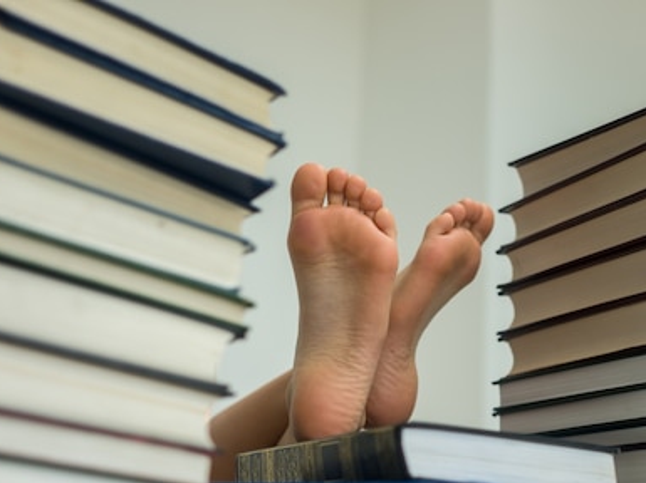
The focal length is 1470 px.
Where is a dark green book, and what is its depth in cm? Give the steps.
Location: (438, 458)
Edges: (240, 455), (613, 465)
Size in pixels = sqrt((613 - 240)^2 + (465 - 455)^2) = 373 px
True size: about 24.5 cm
Depth = focal length * true size / size in pixels = 1470 * 24.5 / 373 = 96.6 cm
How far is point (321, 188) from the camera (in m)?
1.149
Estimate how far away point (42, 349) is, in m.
0.792
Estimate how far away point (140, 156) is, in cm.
84.7
